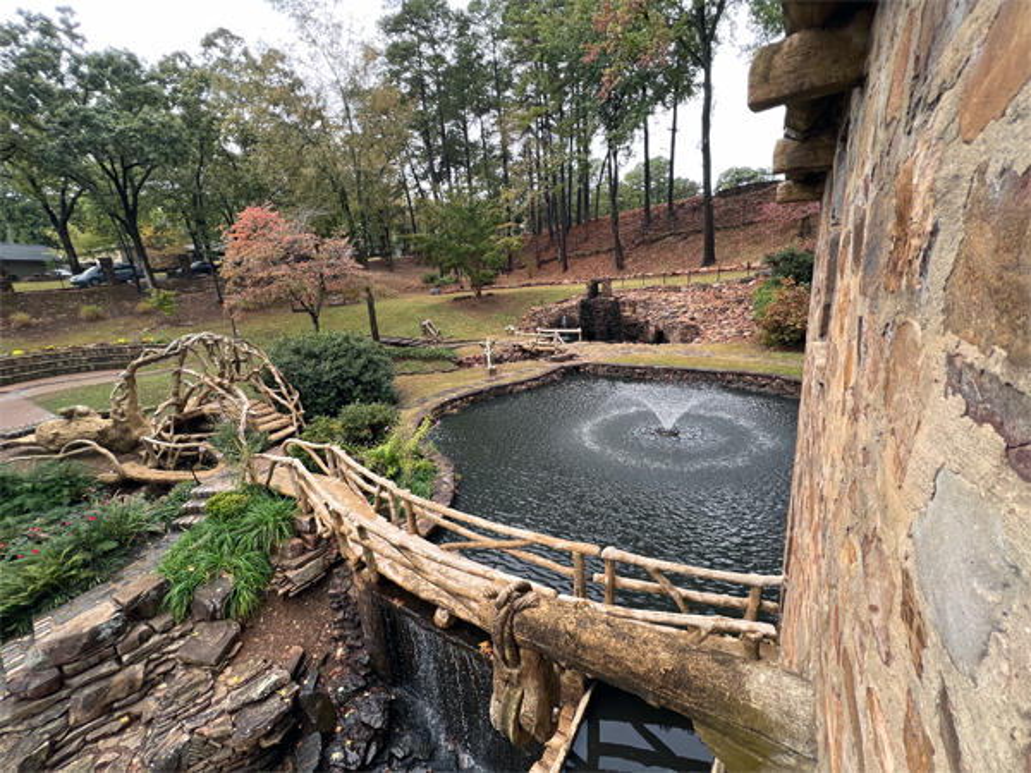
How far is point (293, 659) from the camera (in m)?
4.82
